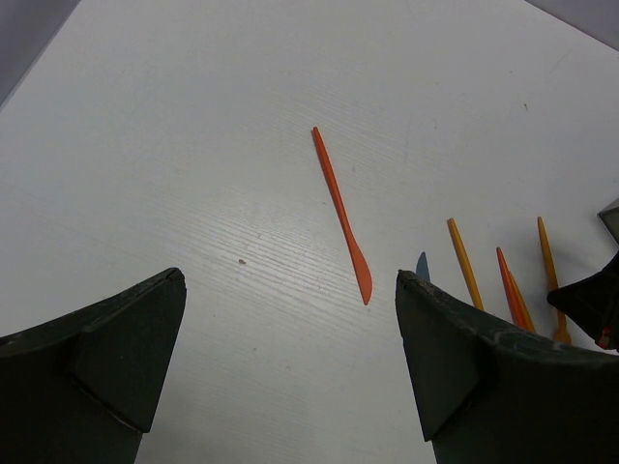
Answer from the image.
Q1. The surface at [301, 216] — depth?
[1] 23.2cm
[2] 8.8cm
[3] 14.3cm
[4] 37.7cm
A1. [4]

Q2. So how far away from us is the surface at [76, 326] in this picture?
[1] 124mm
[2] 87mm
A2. [2]

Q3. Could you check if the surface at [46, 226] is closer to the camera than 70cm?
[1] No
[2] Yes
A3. [2]

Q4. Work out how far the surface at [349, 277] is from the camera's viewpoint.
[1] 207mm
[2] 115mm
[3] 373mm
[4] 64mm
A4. [3]

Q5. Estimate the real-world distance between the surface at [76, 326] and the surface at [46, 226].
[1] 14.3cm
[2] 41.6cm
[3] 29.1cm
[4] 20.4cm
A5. [3]

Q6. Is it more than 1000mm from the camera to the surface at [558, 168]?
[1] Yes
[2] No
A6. [2]

